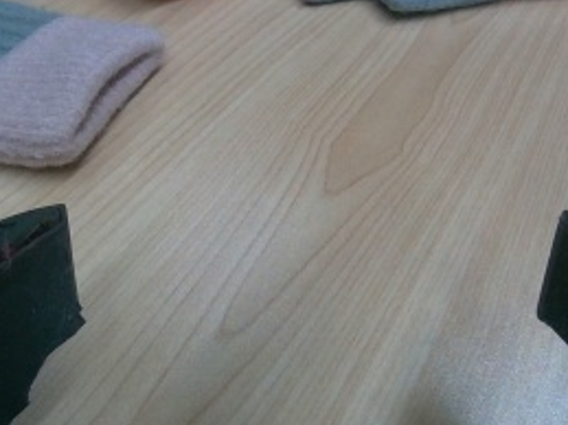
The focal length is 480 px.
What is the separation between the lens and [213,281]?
0.135m

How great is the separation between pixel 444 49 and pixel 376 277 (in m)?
0.129

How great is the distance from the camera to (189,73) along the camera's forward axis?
20.1cm

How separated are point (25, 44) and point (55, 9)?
6.4 centimetres

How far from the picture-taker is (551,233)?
149 mm

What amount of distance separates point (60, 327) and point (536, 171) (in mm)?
155

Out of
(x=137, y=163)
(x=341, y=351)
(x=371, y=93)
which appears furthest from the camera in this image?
(x=371, y=93)

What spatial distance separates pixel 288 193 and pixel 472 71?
0.106 m

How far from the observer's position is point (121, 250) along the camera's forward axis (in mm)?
141

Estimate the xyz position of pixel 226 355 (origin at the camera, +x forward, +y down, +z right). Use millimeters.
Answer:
(121, 37, -15)

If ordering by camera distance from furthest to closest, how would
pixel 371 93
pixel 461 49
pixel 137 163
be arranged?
1. pixel 461 49
2. pixel 371 93
3. pixel 137 163

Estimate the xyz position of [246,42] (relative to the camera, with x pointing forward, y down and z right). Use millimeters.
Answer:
(216, -78, -17)

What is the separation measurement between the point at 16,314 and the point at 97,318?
2.33 inches

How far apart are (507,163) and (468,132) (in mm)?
19

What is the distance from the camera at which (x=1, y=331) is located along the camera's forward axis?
66 mm

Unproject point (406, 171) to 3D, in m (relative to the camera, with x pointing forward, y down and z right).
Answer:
(0.165, -0.014, 0.042)

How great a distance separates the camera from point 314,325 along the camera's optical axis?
127 mm

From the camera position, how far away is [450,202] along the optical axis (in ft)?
0.512

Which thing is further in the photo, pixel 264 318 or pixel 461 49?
pixel 461 49

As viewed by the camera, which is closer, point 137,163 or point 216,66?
point 137,163

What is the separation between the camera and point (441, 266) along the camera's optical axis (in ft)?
0.460

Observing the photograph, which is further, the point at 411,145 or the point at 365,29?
the point at 365,29

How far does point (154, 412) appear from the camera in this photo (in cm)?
11.1
